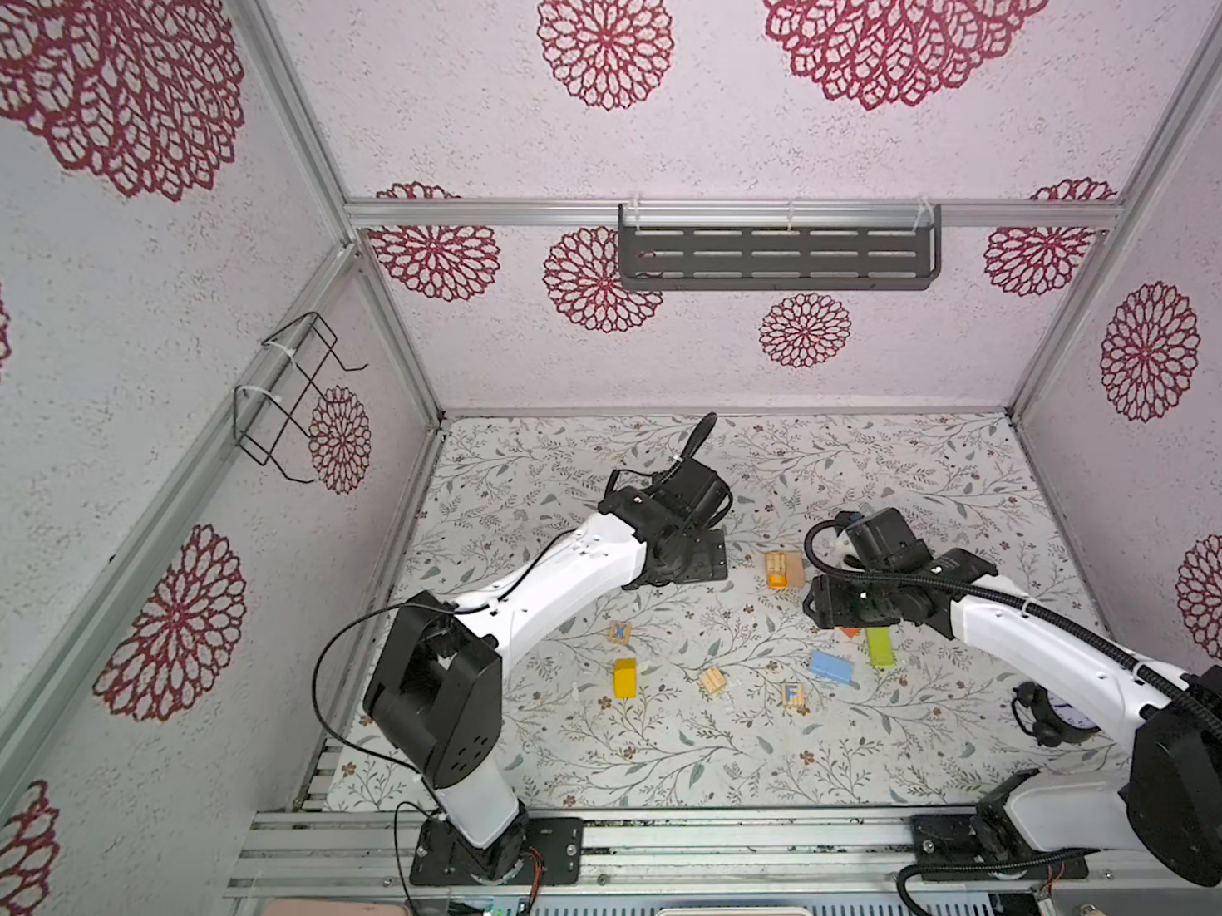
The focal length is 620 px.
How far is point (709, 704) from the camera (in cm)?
87.3
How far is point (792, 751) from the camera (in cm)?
83.4
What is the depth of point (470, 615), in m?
0.472
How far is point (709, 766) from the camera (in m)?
0.822
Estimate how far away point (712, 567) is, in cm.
79.3
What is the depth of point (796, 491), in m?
1.120
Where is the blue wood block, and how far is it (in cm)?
(822, 664), 90.2 cm
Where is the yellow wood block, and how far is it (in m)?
(625, 672), 0.884 m
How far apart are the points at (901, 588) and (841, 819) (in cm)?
36.1
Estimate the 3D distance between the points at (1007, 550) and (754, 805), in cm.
58.8
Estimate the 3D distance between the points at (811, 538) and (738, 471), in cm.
41.2
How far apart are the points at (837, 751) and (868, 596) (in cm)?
25.7
